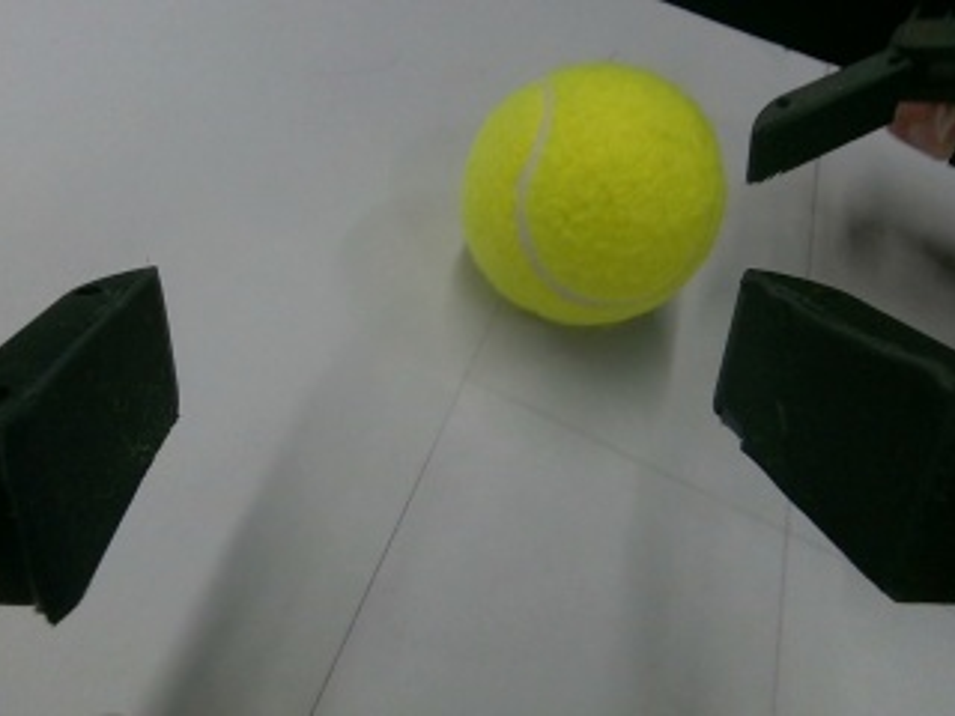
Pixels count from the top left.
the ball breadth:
6.2 cm
